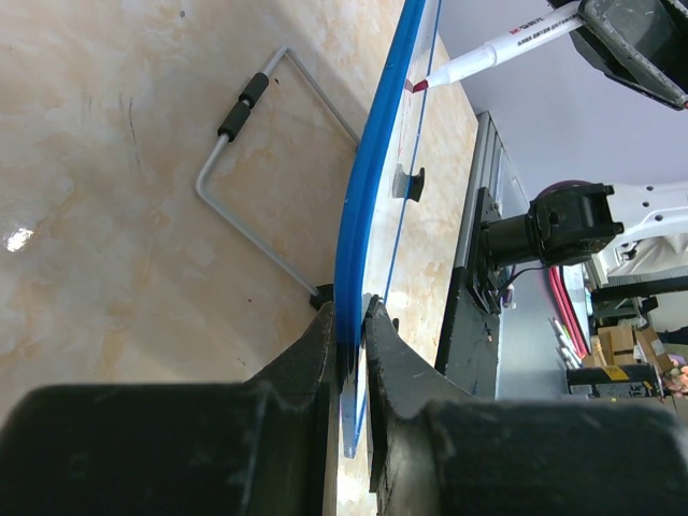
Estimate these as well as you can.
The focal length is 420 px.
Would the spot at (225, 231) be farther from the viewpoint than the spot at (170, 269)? Yep.
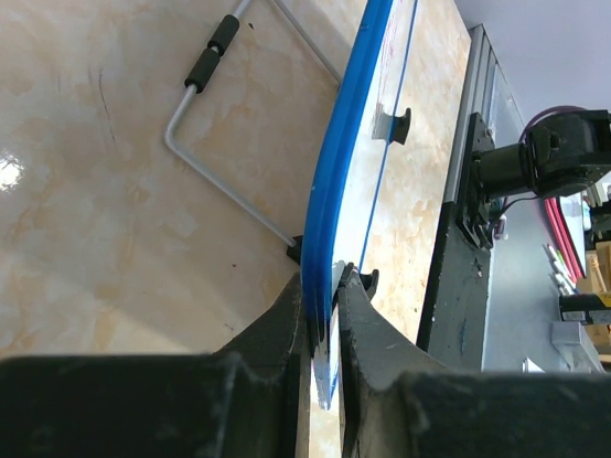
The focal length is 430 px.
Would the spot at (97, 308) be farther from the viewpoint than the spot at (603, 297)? Nope.
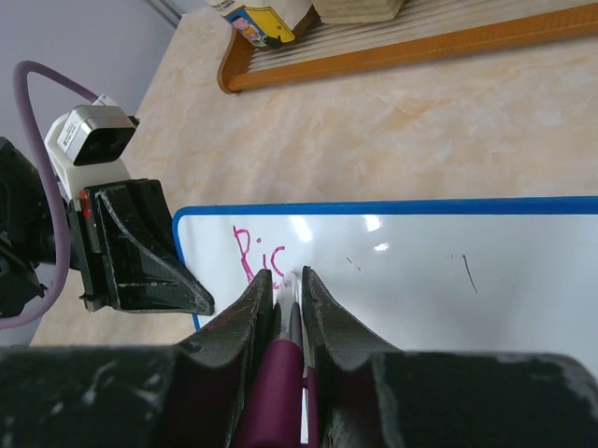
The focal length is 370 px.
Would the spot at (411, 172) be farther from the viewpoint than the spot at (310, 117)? Nope.
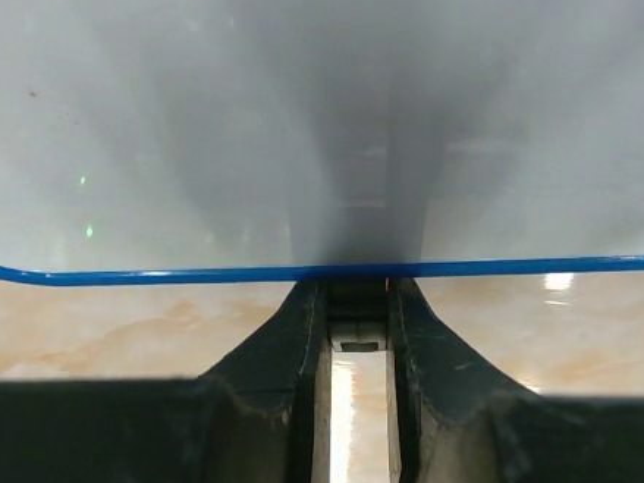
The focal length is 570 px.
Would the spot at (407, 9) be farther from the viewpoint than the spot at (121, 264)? Nope.
